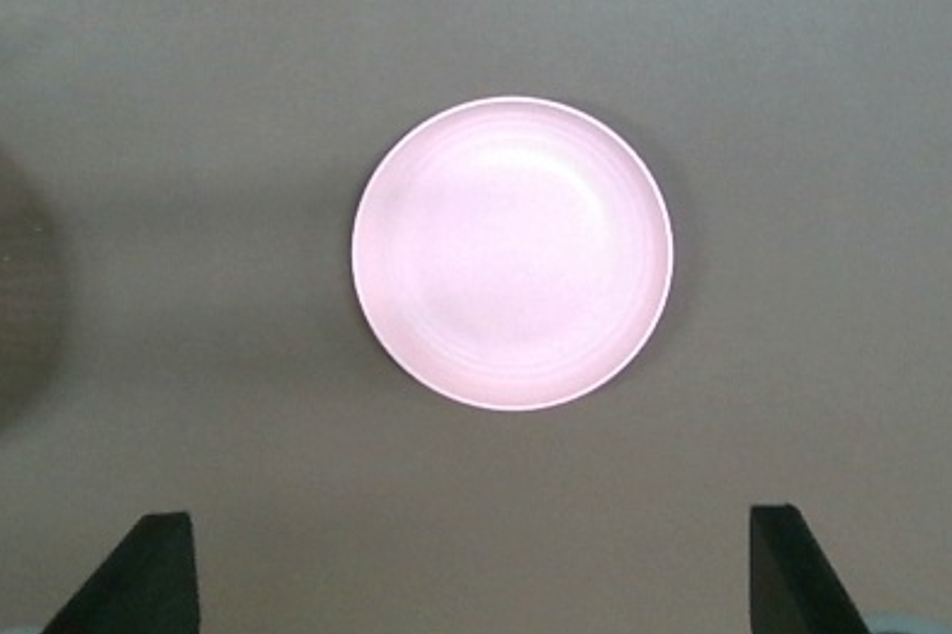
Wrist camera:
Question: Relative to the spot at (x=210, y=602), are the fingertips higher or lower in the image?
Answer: higher

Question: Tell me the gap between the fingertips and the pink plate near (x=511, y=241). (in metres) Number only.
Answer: 0.426

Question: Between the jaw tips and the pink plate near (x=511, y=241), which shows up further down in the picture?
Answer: the jaw tips

